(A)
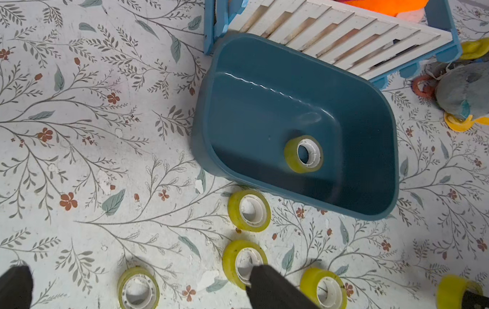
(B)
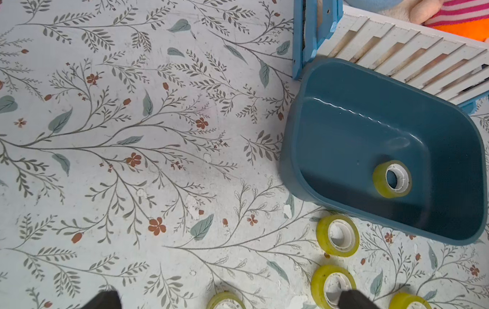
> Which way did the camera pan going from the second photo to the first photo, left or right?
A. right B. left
A. right
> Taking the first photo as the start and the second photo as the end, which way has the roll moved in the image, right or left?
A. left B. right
B. right
